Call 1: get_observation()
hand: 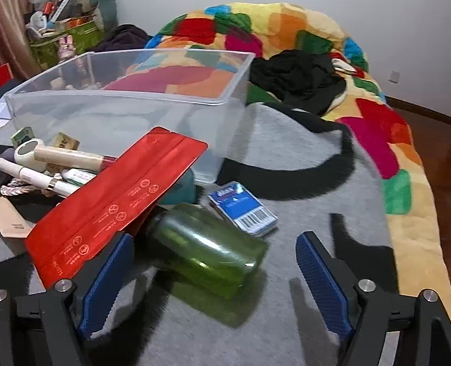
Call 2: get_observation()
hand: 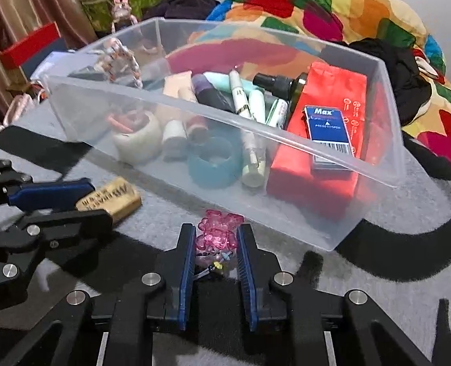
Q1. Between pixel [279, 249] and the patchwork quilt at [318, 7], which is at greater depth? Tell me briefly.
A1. Farther: the patchwork quilt at [318, 7]

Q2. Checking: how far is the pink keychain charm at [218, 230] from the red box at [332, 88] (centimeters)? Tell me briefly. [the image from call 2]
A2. Close to 14.6 cm.

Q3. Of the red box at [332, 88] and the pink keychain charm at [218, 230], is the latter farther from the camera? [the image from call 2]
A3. no

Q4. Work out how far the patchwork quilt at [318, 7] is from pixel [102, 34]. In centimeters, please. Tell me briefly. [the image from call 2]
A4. Approximately 164.7 cm.

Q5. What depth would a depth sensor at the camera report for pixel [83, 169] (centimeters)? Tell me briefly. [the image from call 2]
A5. About 18.0 cm.

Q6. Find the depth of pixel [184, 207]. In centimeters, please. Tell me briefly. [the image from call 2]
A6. Depth: 15.7 cm.

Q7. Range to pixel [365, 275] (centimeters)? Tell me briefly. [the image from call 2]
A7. Estimated at 12.5 cm.

